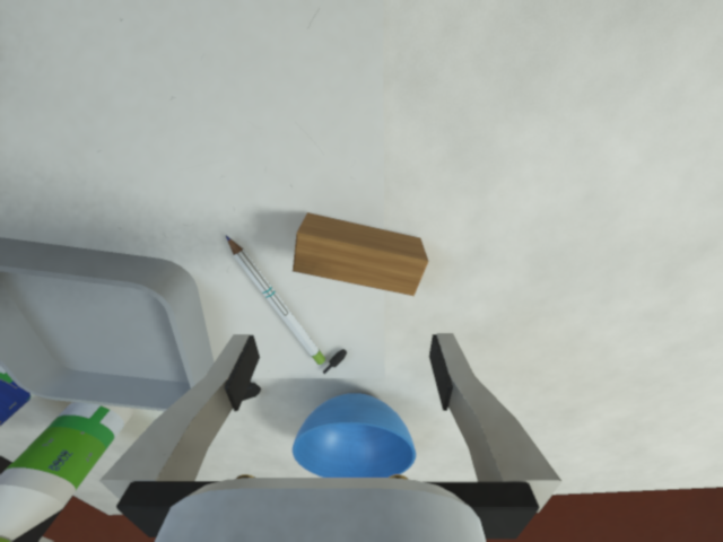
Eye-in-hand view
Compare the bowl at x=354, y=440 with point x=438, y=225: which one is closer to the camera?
Point x=438, y=225
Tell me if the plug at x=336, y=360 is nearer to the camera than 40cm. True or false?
True
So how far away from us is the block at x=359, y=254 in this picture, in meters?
0.173m
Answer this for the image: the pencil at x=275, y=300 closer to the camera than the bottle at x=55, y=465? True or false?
True
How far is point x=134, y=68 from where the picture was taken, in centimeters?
15.6cm
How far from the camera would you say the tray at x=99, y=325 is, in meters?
0.262m
